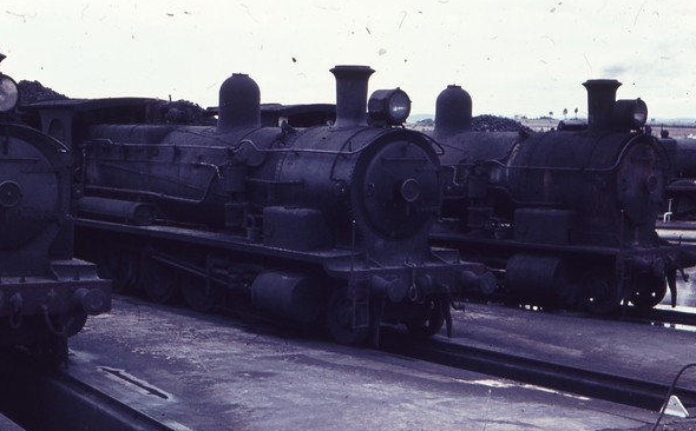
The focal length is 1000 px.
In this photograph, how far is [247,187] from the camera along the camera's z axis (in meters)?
13.5

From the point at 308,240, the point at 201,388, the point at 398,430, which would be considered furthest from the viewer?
the point at 308,240

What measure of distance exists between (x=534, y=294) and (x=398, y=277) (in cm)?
360

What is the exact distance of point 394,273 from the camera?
470 inches

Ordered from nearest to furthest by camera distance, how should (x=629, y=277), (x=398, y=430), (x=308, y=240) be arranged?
(x=398, y=430) < (x=308, y=240) < (x=629, y=277)

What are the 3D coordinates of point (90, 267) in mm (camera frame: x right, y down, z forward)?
(-2726, 555, 10501)

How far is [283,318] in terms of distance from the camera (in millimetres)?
12354

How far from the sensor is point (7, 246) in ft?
33.3

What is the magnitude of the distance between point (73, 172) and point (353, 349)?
3840 mm

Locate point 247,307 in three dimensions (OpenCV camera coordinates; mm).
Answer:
(-1413, 1296, 13956)

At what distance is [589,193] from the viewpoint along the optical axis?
14.6 meters

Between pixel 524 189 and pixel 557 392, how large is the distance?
19.4 ft

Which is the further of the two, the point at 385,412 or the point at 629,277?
the point at 629,277

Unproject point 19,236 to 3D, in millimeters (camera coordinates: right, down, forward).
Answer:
(-3362, 211, 10142)

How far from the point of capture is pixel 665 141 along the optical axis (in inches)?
942

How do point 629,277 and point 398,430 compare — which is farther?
point 629,277

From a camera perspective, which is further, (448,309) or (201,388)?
(448,309)

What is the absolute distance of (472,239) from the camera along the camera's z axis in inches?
624

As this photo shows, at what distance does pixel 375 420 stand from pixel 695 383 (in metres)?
3.78

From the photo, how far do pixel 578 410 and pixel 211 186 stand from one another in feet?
22.3

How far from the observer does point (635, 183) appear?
1454 centimetres

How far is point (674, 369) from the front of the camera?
10894 mm

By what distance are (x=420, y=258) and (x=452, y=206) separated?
13.5 feet
